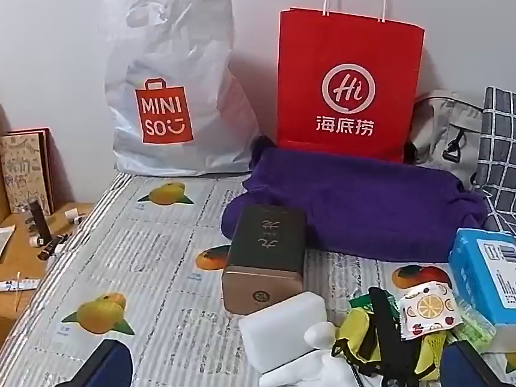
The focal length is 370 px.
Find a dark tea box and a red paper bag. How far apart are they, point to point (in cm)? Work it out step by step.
Dark tea box: at (264, 259), depth ≈ 37.0 cm
Red paper bag: at (348, 85), depth ≈ 54.5 cm
Offset in the image plane ≈ 28.9 cm
Depth offset = 54.5 - 37.0 = 17.5 cm
Total distance = sqrt(offset in the image plane^2 + depth offset^2) = sqrt(28.9^2 + 17.5^2) = 33.8 cm
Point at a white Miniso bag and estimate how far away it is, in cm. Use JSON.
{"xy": [173, 85], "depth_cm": 46.9}
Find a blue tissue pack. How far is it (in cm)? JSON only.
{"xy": [498, 292], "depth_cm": 35.6}
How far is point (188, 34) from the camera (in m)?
0.433
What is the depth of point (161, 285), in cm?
41.4
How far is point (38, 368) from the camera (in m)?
0.302
